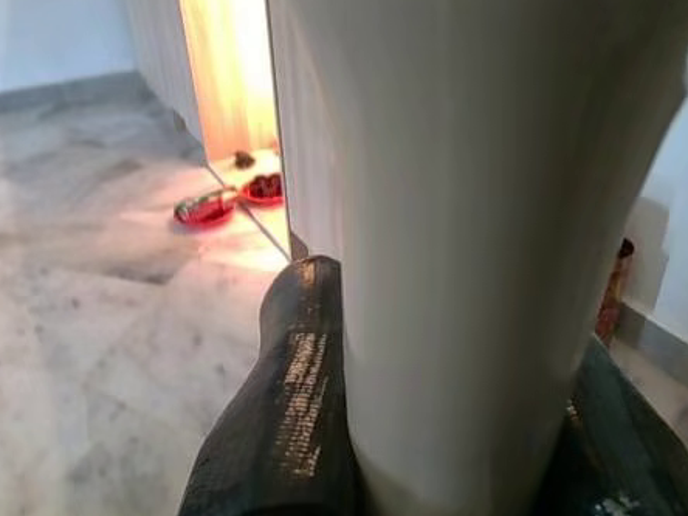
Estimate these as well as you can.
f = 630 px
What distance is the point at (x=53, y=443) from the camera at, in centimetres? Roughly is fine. 103 centimetres
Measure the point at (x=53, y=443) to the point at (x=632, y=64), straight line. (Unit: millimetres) 1138 millimetres
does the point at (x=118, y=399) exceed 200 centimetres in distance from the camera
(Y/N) N
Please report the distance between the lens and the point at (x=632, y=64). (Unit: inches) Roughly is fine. 2 inches
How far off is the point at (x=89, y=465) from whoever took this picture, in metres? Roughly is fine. 0.99 metres
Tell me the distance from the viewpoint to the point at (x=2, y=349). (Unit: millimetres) 1242 millimetres
